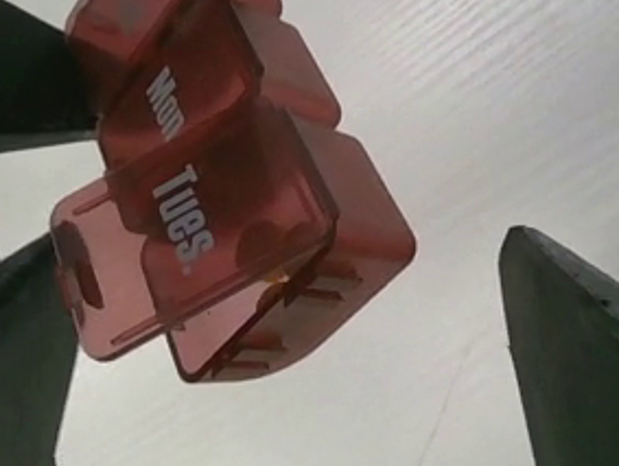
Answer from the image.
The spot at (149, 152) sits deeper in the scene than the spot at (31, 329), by 25 mm.
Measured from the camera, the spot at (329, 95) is 140 mm away.
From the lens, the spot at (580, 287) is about 114 mm away.
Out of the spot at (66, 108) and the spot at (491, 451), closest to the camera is the spot at (66, 108).
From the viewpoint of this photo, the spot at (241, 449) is 322 mm away.
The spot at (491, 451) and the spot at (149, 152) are 166 mm apart.
